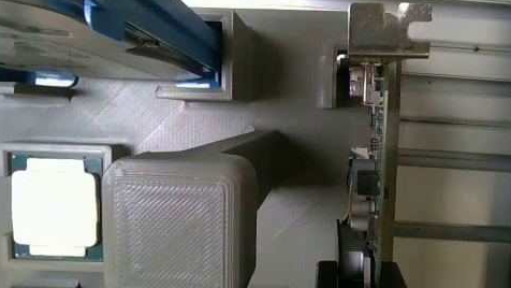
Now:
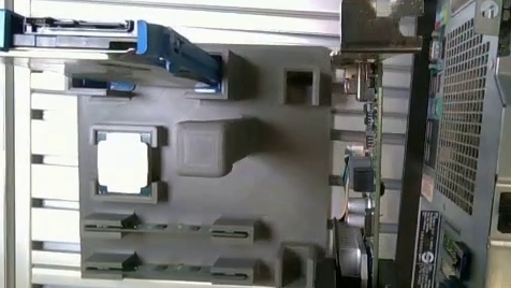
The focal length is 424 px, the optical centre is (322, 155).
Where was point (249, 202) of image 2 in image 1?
[266, 267]
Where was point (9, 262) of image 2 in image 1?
out of view
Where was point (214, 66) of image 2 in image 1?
[208, 39]
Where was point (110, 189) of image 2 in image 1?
[34, 250]
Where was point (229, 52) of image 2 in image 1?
[234, 17]
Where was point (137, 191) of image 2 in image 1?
[81, 253]
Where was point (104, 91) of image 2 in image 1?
[14, 86]
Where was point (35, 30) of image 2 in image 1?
out of view
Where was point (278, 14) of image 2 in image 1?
out of view
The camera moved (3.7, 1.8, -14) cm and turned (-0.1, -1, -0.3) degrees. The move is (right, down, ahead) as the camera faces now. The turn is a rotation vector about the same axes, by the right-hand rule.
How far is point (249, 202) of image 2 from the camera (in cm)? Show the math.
Match in image 1: (266, 267)
Lens distortion: small
Without the rotation = (266, 267) rotated by (0.1, 1, 0.3) degrees = (273, 266)
Shift in y = 266 - 202 = 64 px
Pixels from centre = 266 - 155 = 111 px
Depth = (focal length * move down - pixels from centre * move ahead) / shift = (424 * 1.8 - 111 * (-14)) / 64 = (763.2 - (-1554)) / 64 = 2317.2 / 64 = 36.2 cm
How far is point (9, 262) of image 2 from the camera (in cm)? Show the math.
Match in image 1: out of view, so can't triangulate
Depth ~ 38.6 cm
